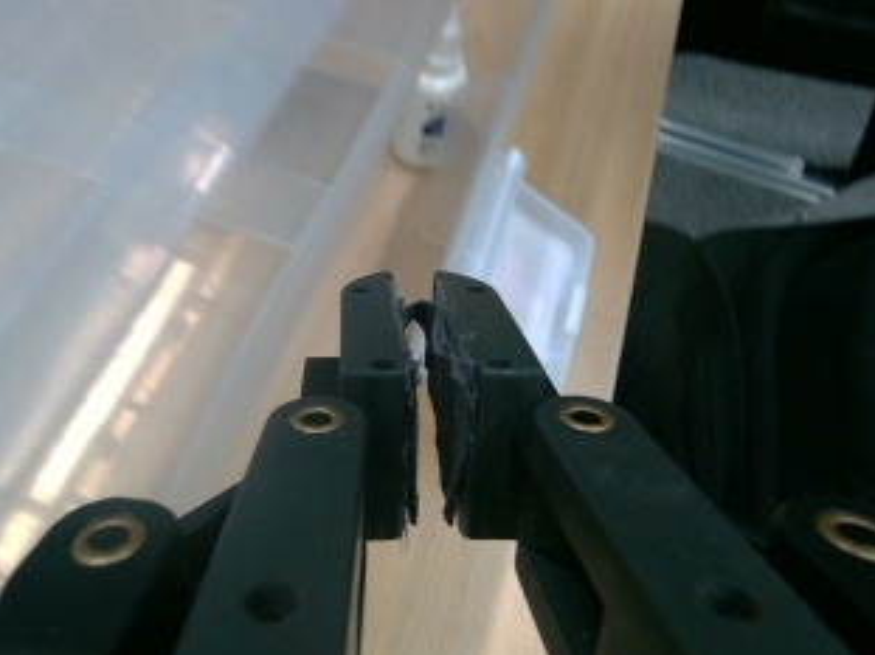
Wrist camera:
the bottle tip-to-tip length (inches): 2.5
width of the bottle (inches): 0.9
